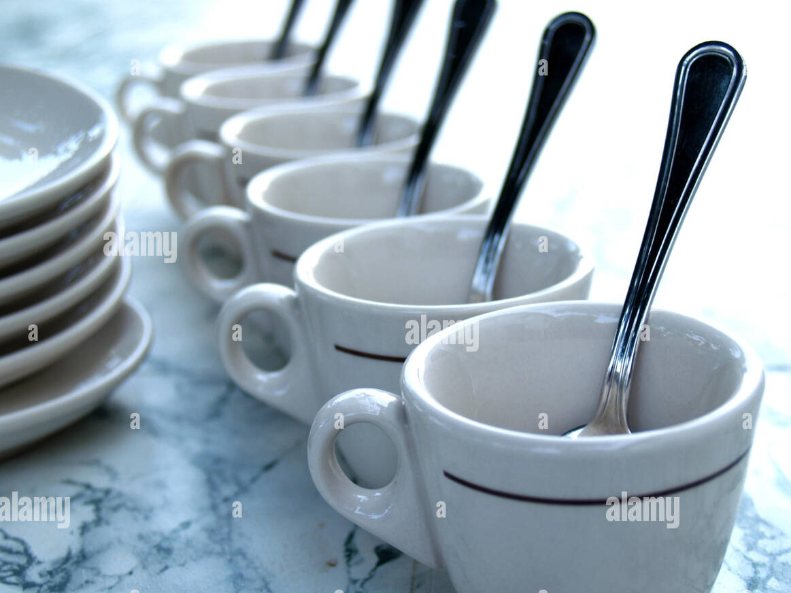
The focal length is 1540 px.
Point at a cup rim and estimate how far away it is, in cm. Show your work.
Position in the image: (580, 444)
Edge pixels: (400, 380), (752, 394)
Span in pixels = sqrt((752 - 400)**2 + (394 - 380)**2) = 352 px
True span ~ 6.1 cm
Depth = focal length * true span / span in pixels = 1540 * 6.1 / 352 = 26.7 cm
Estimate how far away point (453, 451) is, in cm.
26.9
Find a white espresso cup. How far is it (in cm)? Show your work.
Position in the image: (556, 493)
Edge pixels: (308, 450), (739, 496)
Span in pixels = sqrt((739 - 308)**2 + (496 - 450)**2) = 433 px
True span ~ 7.8 cm
Depth = focal length * true span / span in pixels = 1540 * 7.8 / 433 = 27.7 cm
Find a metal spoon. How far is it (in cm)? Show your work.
Position in the image: (668, 209)
Edge pixels: (597, 434), (721, 44)
Span in pixels = sqrt((721 - 597)**2 + (434 - 44)**2) = 409 px
True span ~ 8.0 cm
Depth = focal length * true span / span in pixels = 1540 * 8.0 / 409 = 30.1 cm
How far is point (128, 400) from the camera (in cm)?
40.1
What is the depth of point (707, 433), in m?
0.259
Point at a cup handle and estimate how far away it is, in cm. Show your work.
Position in the image: (388, 500)
Edge pixels: (335, 398), (430, 566)
Span in pixels = sqrt((430 - 335)**2 + (566 - 398)**2) = 193 px
True span ~ 3.7 cm
Depth = focal length * true span / span in pixels = 1540 * 3.7 / 193 = 29.5 cm
